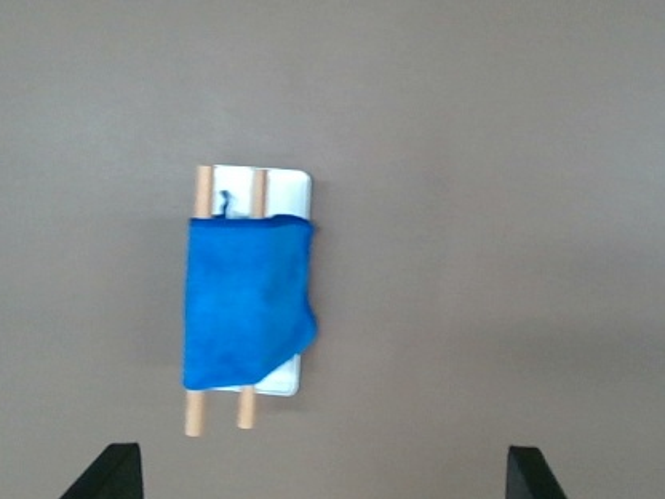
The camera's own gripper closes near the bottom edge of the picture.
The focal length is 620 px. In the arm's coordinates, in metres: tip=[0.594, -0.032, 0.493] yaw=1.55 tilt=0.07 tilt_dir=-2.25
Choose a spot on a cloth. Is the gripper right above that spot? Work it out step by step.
Cloth: pixel (250, 319)
Going straight down, the gripper lands at: (379, 285)
Offset right in the picture ≈ -0.113 m
Offset up in the picture ≈ -0.016 m
Picture right, in the arm's axes = (cos(yaw), sin(yaw)) = (cos(1.55), sin(1.55)) = (0.021, 1.000)
Picture up, in the arm's axes = (-sin(yaw), cos(yaw)) = (-1.000, 0.021)
Move = offset right · picture right + offset up · picture up = -0.113 · (0.021, 1.000) + (-0.016) · (-1.000, 0.021) = (0.014, -0.113) m
New position = tip + move = (0.594, -0.032) + (0.014, -0.113) = (0.608, -0.145) m
Length of the move = √(0.014² + (-0.113)²) = 0.114 m
Lined up (within 0.02 m)? 0.114 ≥ 0.02, so no
